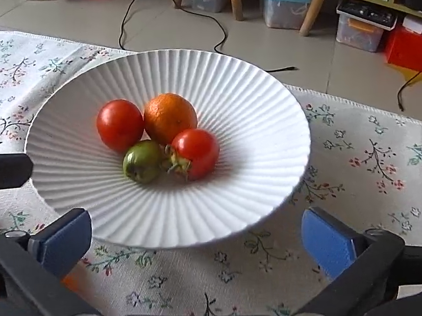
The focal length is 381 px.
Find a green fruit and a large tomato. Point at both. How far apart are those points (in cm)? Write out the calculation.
Green fruit: at (144, 161), depth ≈ 26.9 cm
Large tomato: at (121, 125), depth ≈ 27.9 cm
Offset in the image plane ≈ 3.2 cm
Depth offset = 27.9 - 26.9 = 1.0 cm
Total distance = √(offset in the image plane² + depth offset²) = √(3.2² + 1.0²) = 3.4 cm
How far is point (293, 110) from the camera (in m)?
0.29
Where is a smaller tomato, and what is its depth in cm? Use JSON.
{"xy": [194, 153], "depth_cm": 26.7}
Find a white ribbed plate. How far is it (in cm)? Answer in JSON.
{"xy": [251, 95], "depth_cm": 32.0}
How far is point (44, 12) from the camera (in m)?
1.28
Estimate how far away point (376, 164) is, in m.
0.31
